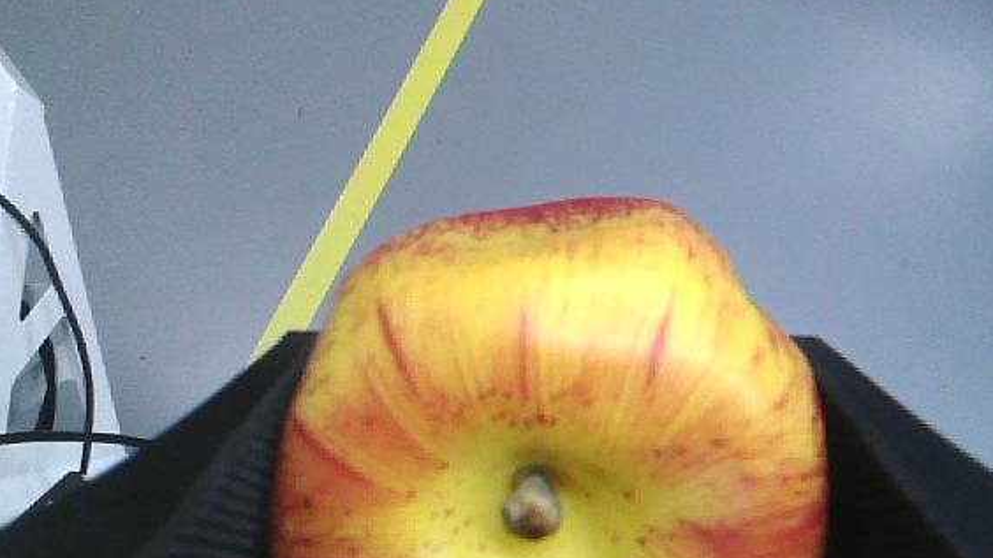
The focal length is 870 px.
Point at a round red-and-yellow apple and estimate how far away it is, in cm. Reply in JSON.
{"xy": [553, 428], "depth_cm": 9.2}
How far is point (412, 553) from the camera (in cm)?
9.0
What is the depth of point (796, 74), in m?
1.299
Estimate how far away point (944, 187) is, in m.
1.197
